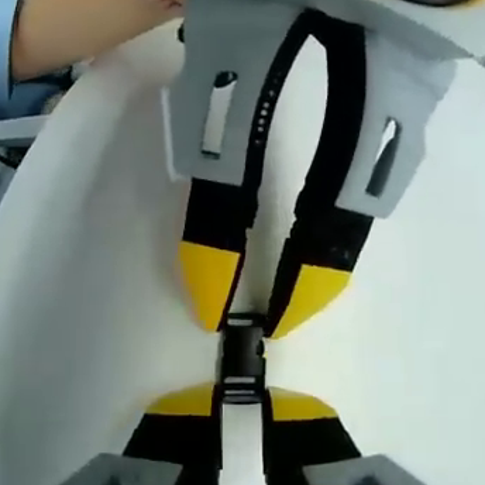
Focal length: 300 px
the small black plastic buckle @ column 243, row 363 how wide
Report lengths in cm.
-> 1.9cm
